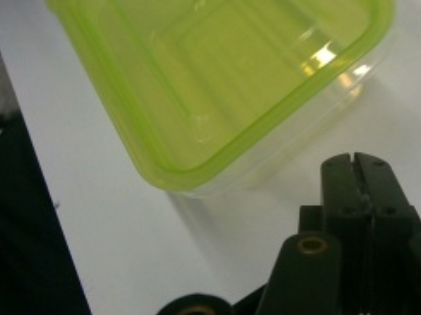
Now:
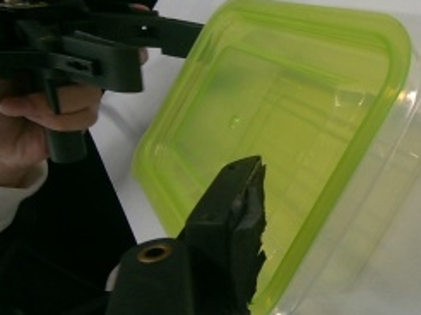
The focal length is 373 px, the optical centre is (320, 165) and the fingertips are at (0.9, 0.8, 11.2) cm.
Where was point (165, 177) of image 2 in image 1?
[89, 21]
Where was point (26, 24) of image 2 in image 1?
out of view
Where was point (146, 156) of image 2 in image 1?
out of view
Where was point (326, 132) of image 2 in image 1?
[282, 59]
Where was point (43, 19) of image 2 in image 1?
out of view
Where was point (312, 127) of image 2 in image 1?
[269, 48]
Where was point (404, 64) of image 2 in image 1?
[381, 31]
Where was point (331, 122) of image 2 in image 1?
[290, 51]
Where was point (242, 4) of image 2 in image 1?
out of view
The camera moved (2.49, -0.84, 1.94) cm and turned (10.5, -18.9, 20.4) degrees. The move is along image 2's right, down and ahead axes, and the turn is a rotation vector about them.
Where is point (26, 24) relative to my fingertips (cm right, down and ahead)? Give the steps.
Same point in image 1: out of view, so can't triangulate
Estimated depth ≈ 19.9 cm
Right of the camera ≈ -15.9 cm
Down from the camera ≈ -7.6 cm
From the fingertips = (right, down, depth) - fingertips = (-15.9, -7.6, 19.9) - (0.9, 0.8, 11.2) = (-16.8, -8.4, 8.7) cm
Would closing now pinch that exact spot? no
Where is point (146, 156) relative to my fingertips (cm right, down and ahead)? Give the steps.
Same point in image 1: out of view, so can't triangulate
Estimated depth ≈ 19.8 cm
Right of the camera = (x - centre x) × depth / focal length = (146 - 320) × 19.8 / 373 = -9.2 cm
Down from the camera = (y - centre y) × depth / focal length = (156 - 165) × 19.8 / 373 = -0.5 cm
From the fingertips = (right, down, depth) - fingertips = (-9.2, -0.5, 19.8) - (0.9, 0.8, 11.2) = (-10.1, -1.3, 8.6) cm
Would closing now pinch that exact spot? no
